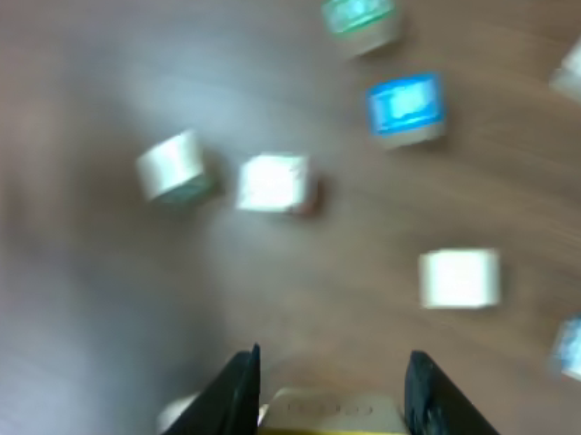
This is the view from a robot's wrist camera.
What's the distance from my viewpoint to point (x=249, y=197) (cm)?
I'd say 27.3 centimetres.
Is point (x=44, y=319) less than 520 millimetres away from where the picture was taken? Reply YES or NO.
YES
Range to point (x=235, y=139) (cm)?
Depth: 31.0 centimetres.
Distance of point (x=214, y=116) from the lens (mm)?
It's roughly 316 millimetres from the lens.
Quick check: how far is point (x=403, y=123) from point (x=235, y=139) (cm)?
My estimate is 11.6 centimetres.
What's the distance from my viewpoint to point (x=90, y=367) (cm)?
About 32.2 centimetres.
